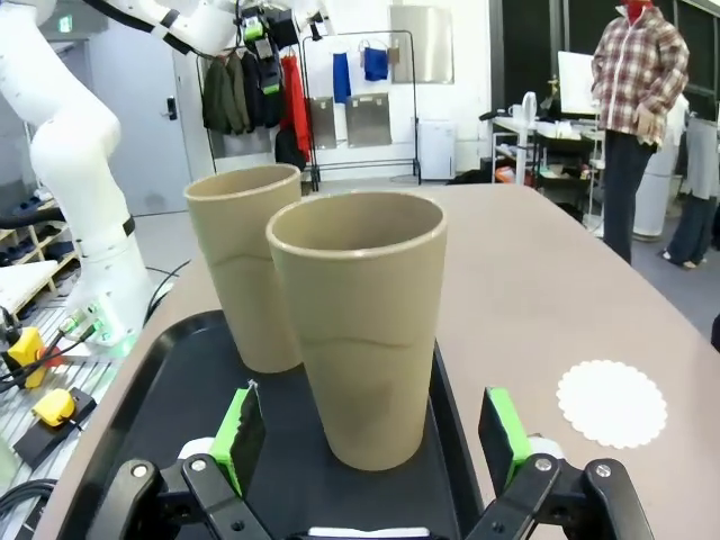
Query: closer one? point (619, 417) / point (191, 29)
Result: point (619, 417)
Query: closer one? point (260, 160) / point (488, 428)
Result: point (488, 428)
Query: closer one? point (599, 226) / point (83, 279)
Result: point (83, 279)
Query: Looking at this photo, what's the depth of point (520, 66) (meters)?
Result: 3.58
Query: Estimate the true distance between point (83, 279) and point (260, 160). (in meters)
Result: 3.47
